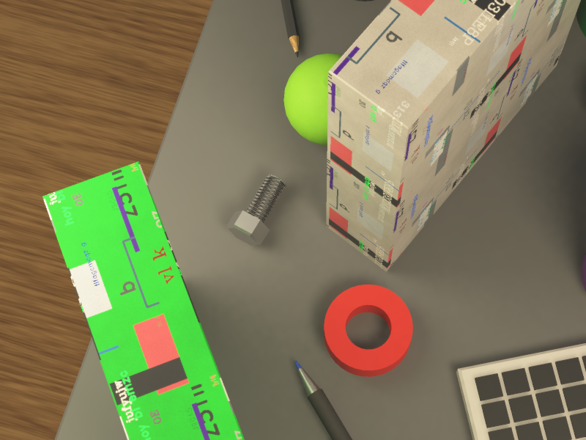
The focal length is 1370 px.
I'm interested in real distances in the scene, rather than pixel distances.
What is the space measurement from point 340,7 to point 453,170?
0.185 m

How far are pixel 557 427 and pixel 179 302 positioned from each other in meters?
0.317

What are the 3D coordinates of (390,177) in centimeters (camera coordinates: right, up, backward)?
(5.9, 2.5, -82.0)

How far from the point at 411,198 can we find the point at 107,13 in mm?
1058

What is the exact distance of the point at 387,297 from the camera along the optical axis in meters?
0.958

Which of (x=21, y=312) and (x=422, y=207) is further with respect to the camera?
(x=21, y=312)

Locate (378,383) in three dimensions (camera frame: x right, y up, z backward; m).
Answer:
(0.060, -0.114, -0.957)

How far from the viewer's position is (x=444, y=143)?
0.854 metres

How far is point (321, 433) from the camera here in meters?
0.946

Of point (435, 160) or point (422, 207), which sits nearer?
point (435, 160)

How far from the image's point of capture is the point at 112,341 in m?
0.738

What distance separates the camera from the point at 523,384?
938 mm

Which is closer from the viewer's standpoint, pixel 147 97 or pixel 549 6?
pixel 549 6

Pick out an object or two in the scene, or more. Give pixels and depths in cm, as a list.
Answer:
- box (428, 108): 74.9 cm

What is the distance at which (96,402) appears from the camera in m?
0.956

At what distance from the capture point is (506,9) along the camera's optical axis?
0.763 meters

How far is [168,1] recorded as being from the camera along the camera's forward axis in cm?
185.5

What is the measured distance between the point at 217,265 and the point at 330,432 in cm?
14.8
